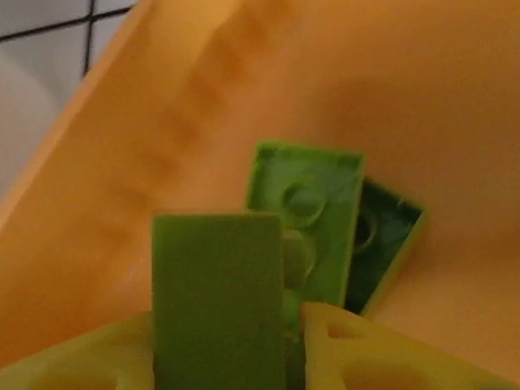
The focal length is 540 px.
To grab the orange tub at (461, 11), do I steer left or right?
Right, as far as I can tell.
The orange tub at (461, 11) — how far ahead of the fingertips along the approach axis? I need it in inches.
About 4.8 in.
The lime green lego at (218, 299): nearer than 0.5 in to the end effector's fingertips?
no
